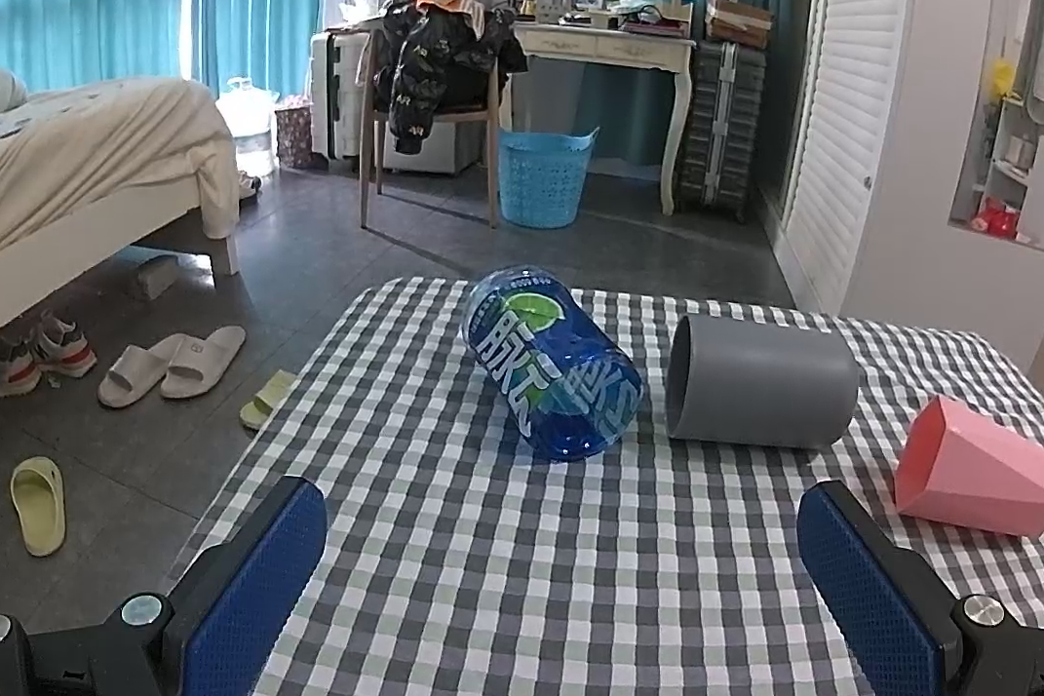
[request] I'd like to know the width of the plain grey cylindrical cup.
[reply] about 7.0 cm
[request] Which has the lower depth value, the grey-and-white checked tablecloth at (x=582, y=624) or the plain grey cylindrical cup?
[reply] the grey-and-white checked tablecloth
